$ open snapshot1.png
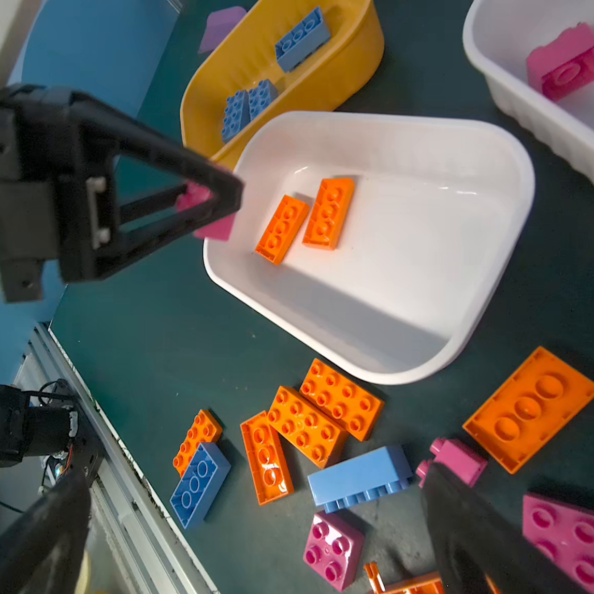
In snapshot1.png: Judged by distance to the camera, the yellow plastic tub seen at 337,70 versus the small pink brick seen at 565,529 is farther.
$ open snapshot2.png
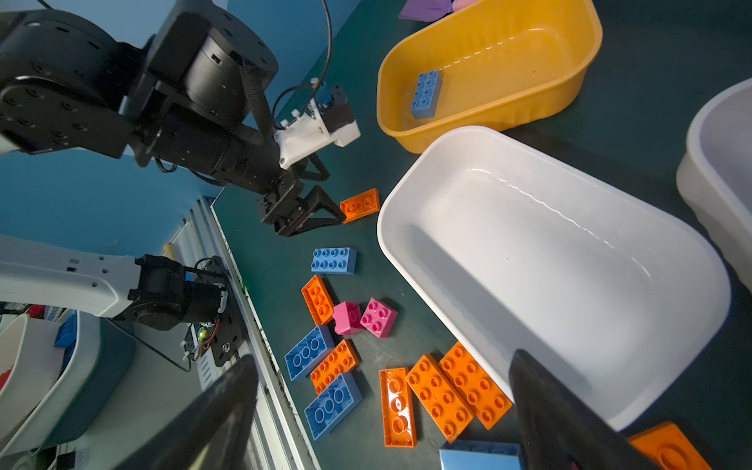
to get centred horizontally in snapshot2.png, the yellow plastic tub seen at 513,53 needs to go left.
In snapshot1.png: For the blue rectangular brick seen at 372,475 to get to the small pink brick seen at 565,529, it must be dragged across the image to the right.
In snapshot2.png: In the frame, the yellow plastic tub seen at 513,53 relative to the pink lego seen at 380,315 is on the right.
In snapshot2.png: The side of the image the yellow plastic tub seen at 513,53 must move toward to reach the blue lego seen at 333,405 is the left.
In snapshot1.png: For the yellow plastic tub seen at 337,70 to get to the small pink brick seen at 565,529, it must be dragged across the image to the right.
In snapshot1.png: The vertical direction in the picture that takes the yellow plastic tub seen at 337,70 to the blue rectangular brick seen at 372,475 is down.
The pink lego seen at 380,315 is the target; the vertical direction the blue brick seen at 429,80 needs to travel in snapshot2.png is down.
